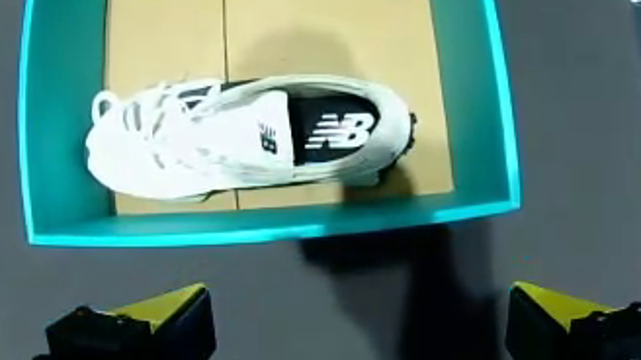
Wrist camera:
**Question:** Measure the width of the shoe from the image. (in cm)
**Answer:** 7.8 centimetres

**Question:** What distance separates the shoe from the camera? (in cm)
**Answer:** 29.9 centimetres

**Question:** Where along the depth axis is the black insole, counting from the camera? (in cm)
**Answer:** 35.2 centimetres

